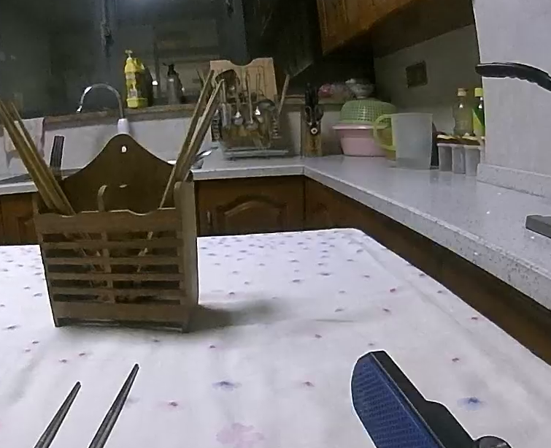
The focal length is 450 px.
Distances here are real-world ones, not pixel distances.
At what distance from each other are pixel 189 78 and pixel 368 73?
0.898m

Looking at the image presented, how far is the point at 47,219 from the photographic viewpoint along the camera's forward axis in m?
0.382

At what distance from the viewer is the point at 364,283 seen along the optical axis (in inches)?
20.11

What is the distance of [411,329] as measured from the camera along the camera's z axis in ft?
1.271

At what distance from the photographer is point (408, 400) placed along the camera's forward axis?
0.091 meters

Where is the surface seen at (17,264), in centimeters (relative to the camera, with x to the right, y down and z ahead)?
(-39.2, 6.4, 60.9)

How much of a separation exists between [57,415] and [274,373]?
0.162m

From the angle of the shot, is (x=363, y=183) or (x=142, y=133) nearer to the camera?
(x=363, y=183)

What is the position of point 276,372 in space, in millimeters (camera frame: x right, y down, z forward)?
(4, 112, 331)

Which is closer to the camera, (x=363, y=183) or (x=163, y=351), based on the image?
(x=163, y=351)

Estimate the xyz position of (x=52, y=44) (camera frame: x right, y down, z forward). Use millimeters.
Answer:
(-1084, -928, 1944)

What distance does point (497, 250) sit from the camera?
44.6cm

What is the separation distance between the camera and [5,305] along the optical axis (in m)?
0.440

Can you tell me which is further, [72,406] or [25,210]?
[25,210]

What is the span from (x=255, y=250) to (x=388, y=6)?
3.201ft

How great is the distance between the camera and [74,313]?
15.87 inches

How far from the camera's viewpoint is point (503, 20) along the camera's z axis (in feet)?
2.596

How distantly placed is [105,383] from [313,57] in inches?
81.85

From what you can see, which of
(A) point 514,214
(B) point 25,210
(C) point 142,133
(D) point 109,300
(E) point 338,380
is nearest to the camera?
(E) point 338,380

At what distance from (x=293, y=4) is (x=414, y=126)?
1.207m

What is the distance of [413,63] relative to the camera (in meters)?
1.744

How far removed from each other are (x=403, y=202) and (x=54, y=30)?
6.601 feet

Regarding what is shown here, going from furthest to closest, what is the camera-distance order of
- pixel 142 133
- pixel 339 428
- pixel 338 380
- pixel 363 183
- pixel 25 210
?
pixel 142 133
pixel 25 210
pixel 363 183
pixel 338 380
pixel 339 428
